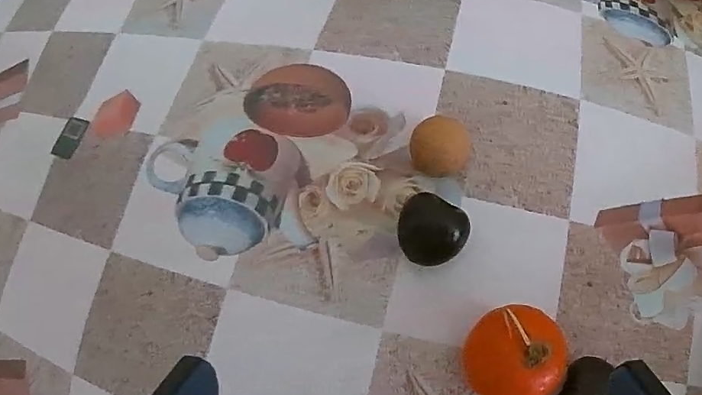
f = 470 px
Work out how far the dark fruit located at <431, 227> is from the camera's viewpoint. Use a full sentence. The dark fruit located at <431, 227> has a depth from the camera of 17.4 centimetres.
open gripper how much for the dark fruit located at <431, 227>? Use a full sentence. Side to side, the width of the dark fruit located at <431, 227> is about 2.6 centimetres.
